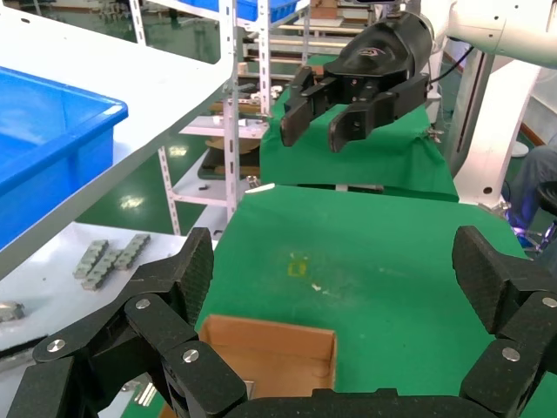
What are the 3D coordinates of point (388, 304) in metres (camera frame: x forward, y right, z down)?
(0.602, 0.179, 0.155)

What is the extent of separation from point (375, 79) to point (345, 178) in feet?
3.48

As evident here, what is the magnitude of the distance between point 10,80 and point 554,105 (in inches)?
142.50

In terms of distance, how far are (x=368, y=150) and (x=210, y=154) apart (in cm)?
104.8

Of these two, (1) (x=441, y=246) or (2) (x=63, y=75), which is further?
(1) (x=441, y=246)

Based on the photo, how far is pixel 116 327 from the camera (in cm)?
10.7

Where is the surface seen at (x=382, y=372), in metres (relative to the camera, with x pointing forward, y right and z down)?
(0.501, 0.141, 0.222)

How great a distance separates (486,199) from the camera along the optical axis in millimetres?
1874

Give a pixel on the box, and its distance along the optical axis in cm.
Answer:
(271, 353), 52.8 cm

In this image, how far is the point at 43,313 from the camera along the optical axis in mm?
750

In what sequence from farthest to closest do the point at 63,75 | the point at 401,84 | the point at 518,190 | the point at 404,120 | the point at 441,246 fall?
the point at 518,190 > the point at 404,120 > the point at 441,246 > the point at 63,75 > the point at 401,84

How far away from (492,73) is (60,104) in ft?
5.67

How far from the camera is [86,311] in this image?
75.3 centimetres

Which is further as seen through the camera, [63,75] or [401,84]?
[63,75]

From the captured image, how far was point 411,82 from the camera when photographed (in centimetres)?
33.2

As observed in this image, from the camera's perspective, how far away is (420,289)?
62.8 cm

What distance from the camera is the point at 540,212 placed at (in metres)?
2.28

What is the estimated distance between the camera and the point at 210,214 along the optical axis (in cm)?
207.8
